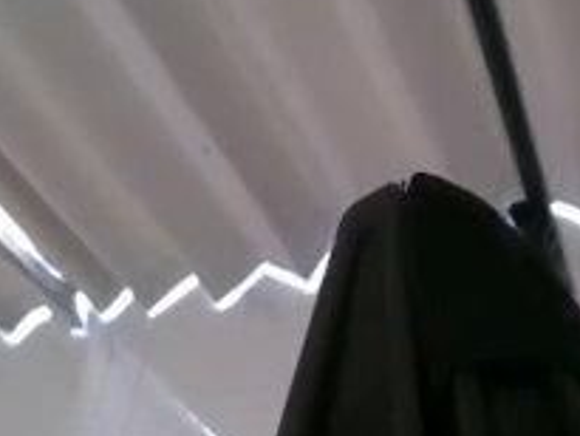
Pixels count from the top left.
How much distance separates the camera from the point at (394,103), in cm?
About 142 cm from the camera.

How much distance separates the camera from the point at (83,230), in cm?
About 172 cm from the camera.

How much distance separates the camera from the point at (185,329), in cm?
About 181 cm from the camera.

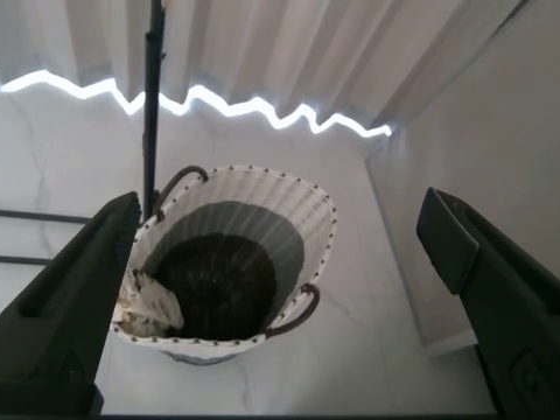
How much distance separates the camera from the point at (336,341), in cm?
About 117 cm from the camera.

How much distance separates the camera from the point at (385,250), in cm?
About 141 cm from the camera.

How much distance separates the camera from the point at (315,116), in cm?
About 155 cm from the camera.

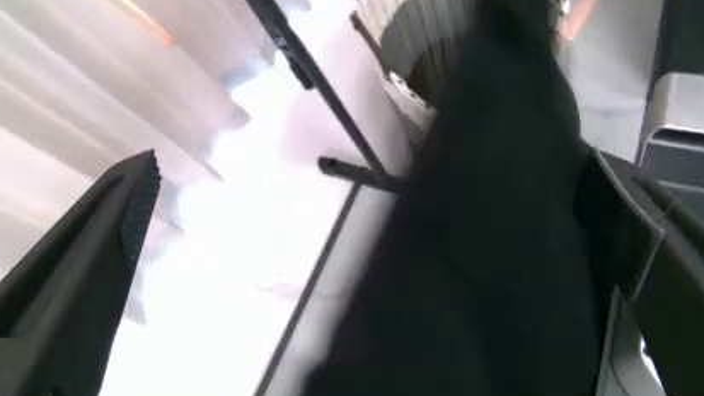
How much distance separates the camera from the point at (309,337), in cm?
About 126 cm from the camera.

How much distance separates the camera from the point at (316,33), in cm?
About 165 cm from the camera.

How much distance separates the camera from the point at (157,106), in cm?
About 143 cm from the camera.

